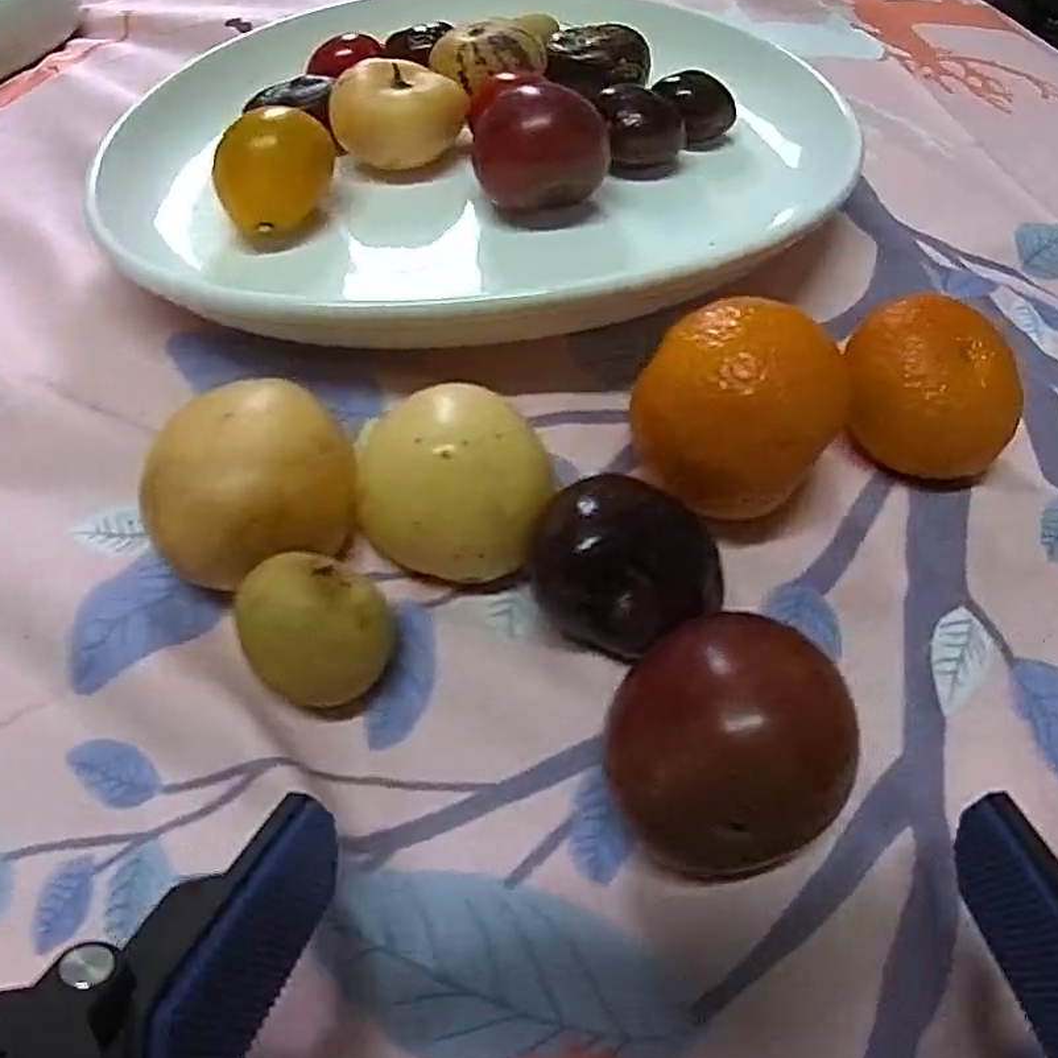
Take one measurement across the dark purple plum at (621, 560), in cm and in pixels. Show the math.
Actual size ≈ 3.2 cm
Opposite edges: (542, 610), (695, 515)
Apparent size = √((695 - 542)² + (610 - 515)²) = 180 px
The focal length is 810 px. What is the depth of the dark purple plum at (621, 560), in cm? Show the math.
Distance from the camera = focal length · actual size / apparent size = 810 · 3.2 / 180 = 14.4 cm
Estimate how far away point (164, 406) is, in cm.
17.5
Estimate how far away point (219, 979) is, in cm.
7.2
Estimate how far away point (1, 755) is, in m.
0.122
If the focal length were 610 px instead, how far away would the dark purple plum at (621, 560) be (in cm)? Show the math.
Distance from the camera = focal length · actual size / apparent size = 610 · 3.2 / 180 = 10.8 cm
